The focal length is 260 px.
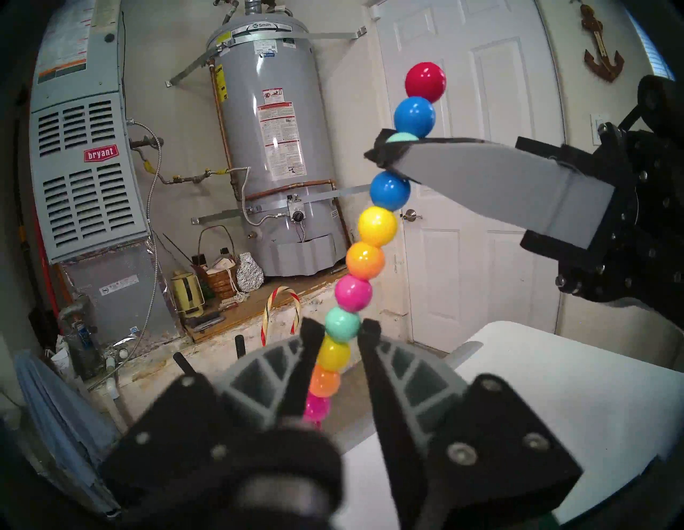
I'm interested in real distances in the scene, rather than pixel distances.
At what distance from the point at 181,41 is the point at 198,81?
1.025 ft

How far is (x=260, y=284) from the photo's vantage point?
1.485 meters

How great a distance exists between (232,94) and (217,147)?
0.485 meters

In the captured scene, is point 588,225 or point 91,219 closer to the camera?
point 588,225

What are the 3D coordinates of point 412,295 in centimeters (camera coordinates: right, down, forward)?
(45.3, 19.3, 160.5)

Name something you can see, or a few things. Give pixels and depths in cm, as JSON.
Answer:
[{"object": "yellow ball", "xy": [377, 226], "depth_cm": 11.3}]

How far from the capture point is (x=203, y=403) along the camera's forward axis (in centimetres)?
6.9

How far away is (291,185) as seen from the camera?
1.299m

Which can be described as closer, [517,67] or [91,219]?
[91,219]

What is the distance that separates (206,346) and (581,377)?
3.715 ft

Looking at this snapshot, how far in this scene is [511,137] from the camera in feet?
3.142

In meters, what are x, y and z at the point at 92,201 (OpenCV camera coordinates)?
(-0.798, -0.202, 0.697)

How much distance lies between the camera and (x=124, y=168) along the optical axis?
0.751m

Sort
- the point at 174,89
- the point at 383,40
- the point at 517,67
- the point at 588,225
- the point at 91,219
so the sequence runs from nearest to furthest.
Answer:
the point at 588,225, the point at 91,219, the point at 517,67, the point at 383,40, the point at 174,89

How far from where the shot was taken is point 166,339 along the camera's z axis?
1.049 m

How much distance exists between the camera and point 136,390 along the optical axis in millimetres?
818

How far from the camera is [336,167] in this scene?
1670mm

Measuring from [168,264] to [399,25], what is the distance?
1.832 metres
